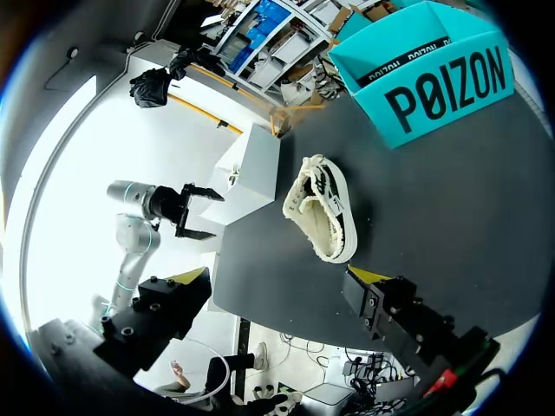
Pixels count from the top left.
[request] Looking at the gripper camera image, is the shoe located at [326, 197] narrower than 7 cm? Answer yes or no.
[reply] no
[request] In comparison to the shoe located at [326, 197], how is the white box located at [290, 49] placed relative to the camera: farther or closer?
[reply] farther
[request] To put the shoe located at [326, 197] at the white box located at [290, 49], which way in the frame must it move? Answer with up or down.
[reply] up
